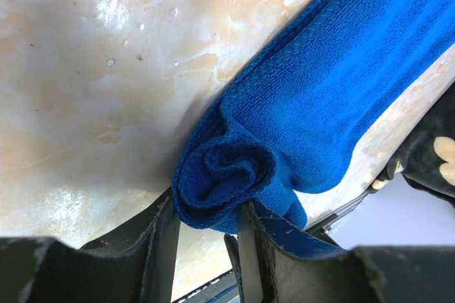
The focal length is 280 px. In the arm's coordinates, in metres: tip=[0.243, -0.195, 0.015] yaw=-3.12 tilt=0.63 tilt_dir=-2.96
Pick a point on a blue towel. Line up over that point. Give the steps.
Blue towel: at (284, 124)
Spot straight below the gripper: (206, 191)
Gap right in the picture ≈ 0.050 m
Gap up in the picture ≈ 0.025 m
Picture right, in the arm's axes = (cos(yaw), sin(yaw)) = (cos(-3.12), sin(-3.12)) = (-1.000, -0.022)
Picture up, in the arm's axes = (-sin(yaw), cos(yaw)) = (0.022, -1.000)
Move = gap right · picture right + gap up · picture up = 0.050 · (-1.000, -0.022) + 0.025 · (0.022, -1.000) = (-0.049, -0.026) m
Target = tip + move = (0.243, -0.195) + (-0.049, -0.026) = (0.194, -0.221) m
Distance to move = √((-0.049)² + (-0.026)²) = 0.055 m
Lined up to begin with (within 0.02 m)? 0.055 ≥ 0.02, so no
